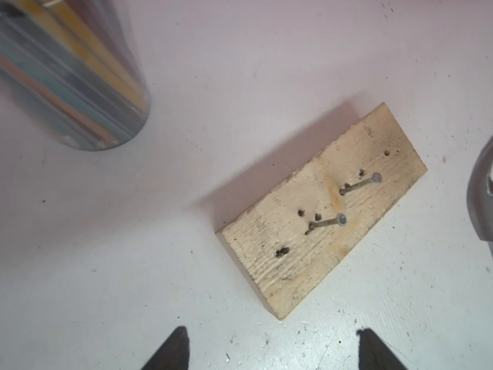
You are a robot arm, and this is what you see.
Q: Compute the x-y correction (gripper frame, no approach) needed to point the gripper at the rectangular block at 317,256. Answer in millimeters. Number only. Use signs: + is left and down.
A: (-38, 50)
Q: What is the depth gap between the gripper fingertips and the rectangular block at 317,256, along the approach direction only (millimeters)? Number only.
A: 107
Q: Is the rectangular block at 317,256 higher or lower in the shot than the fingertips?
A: higher
